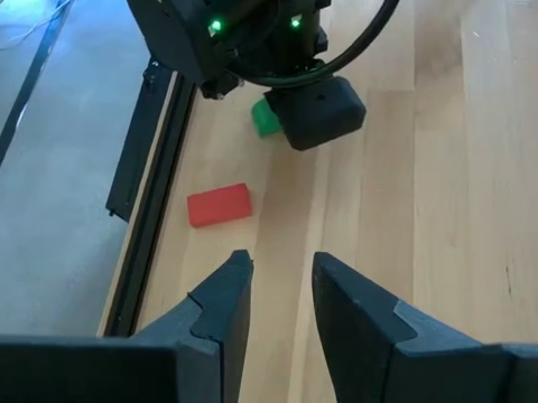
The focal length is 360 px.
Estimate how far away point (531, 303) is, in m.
0.29
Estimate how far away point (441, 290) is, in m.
0.30
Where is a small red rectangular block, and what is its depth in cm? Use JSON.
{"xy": [218, 206], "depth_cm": 35.4}
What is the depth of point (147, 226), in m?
0.36
